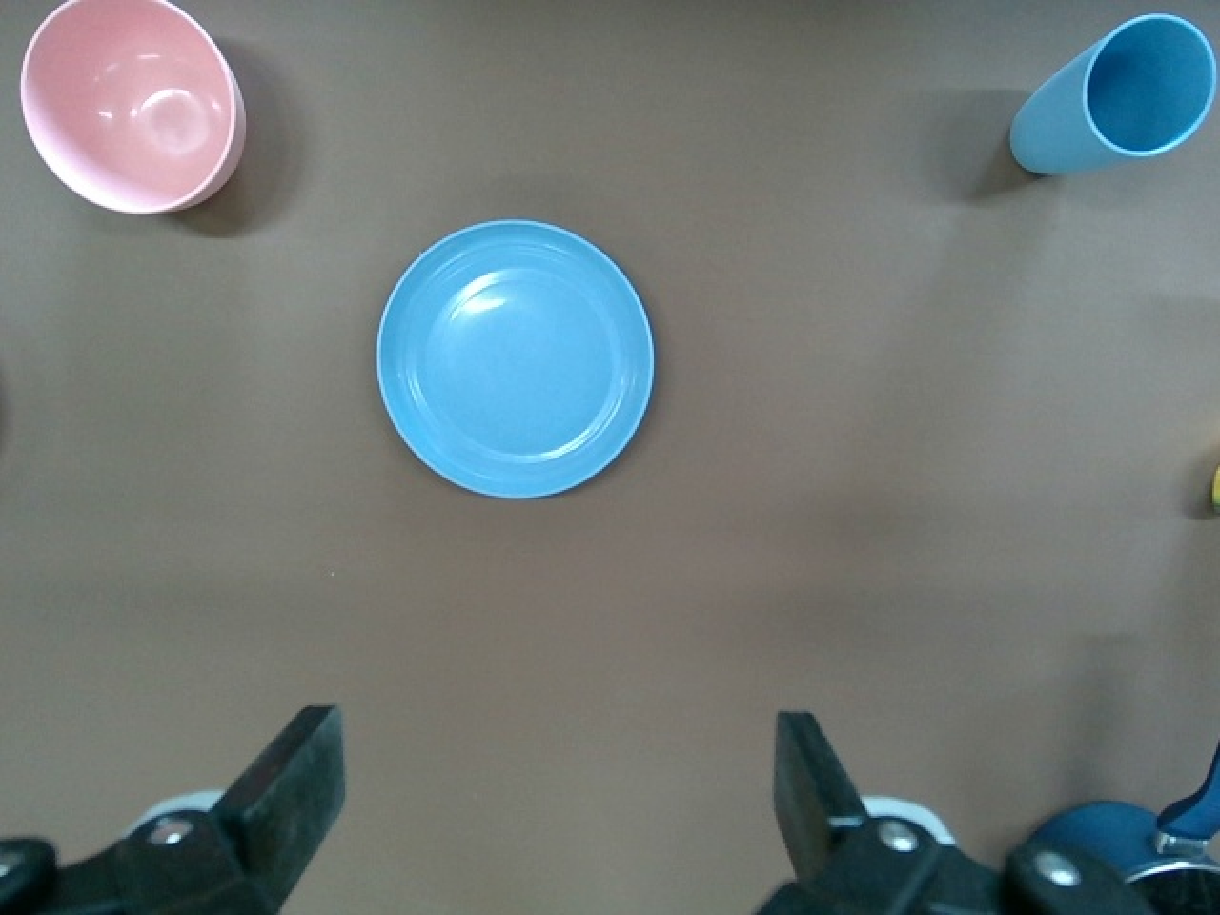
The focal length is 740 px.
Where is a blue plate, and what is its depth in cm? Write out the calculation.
Pixel: (515, 338)
Edges: (378, 359), (652, 359)
Span in the image = 652 - 378 = 274 px
Physical span ≈ 20.0 cm
Depth = focal length · physical span / span in the image = 740 · 20.0 / 274 = 54.0 cm
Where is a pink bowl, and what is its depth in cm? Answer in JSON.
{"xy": [134, 109], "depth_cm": 51.2}
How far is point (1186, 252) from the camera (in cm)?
54.8
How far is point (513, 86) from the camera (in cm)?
52.5
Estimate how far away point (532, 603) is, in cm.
58.1
